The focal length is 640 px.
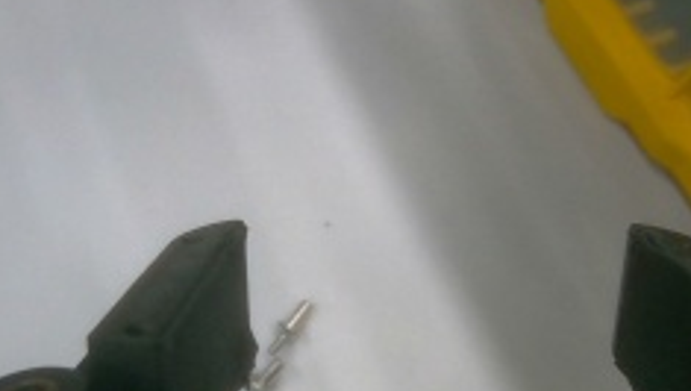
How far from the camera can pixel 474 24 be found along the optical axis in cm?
26.7

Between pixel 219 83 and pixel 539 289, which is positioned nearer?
pixel 539 289

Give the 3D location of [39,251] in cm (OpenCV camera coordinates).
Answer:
(-10.0, 1.9, 21.4)

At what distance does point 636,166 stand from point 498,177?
58mm

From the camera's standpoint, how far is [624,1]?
0.796 ft

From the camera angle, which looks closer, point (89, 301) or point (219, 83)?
point (89, 301)

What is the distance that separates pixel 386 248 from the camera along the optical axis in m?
0.224

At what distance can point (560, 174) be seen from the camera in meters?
0.241

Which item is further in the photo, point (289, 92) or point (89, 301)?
point (289, 92)

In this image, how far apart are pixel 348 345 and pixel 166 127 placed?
0.337 feet

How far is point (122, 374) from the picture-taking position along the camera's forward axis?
0.068m

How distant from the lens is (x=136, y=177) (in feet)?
0.745

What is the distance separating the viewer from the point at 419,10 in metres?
0.268

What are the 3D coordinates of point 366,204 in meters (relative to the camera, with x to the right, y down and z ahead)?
(0.008, 0.003, 0.230)

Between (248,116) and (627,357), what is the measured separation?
0.571 feet

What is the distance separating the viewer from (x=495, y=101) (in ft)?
0.830

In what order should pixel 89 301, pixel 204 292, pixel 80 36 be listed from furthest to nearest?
pixel 80 36
pixel 89 301
pixel 204 292

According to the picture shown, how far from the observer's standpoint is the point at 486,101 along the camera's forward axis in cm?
25.3

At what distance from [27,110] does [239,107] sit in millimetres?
75

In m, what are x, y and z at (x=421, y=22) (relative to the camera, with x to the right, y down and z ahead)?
(0.032, -0.071, 0.266)

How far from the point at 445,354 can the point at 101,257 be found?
11.9cm

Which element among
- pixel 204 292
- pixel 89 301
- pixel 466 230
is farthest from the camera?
pixel 466 230

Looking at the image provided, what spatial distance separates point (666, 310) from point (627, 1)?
0.191 m
